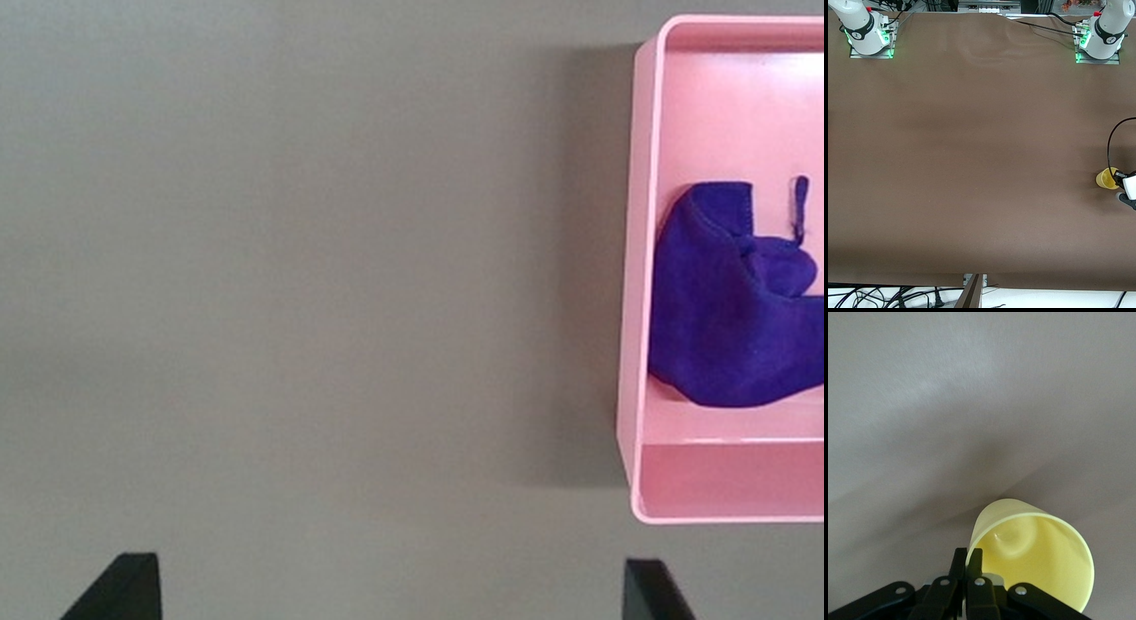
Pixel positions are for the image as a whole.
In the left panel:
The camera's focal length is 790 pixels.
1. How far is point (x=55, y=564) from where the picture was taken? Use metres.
0.663 metres
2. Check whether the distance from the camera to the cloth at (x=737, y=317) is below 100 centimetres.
Yes
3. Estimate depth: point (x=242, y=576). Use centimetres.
65.7 centimetres
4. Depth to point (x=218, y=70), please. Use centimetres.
54.9 centimetres
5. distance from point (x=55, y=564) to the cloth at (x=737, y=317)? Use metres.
0.570 metres
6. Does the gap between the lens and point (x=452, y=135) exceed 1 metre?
No
